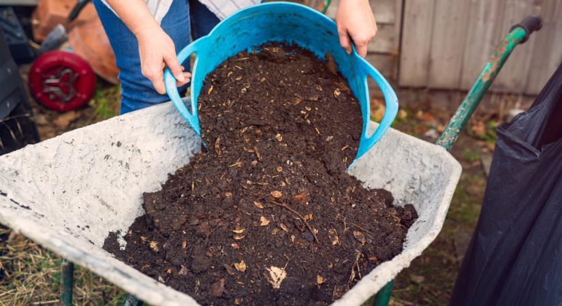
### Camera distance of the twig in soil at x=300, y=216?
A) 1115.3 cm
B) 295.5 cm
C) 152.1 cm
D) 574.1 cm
C)

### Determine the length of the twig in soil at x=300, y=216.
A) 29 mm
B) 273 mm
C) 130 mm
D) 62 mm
C)

